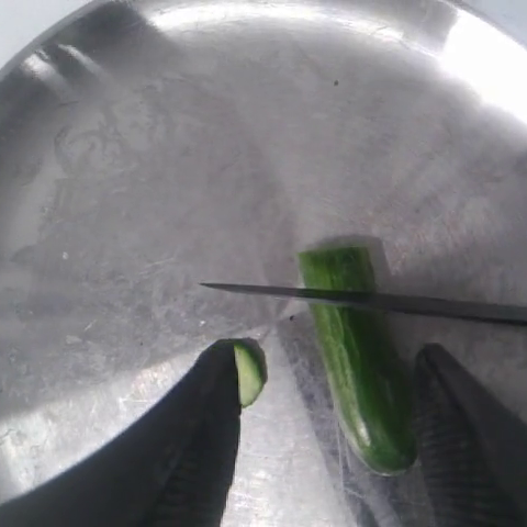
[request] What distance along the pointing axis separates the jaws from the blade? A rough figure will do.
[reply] 70mm
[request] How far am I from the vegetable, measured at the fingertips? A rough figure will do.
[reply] 58mm
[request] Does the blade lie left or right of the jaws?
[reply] Right
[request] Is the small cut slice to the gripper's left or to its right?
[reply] Left
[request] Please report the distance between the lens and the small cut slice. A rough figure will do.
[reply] 186mm
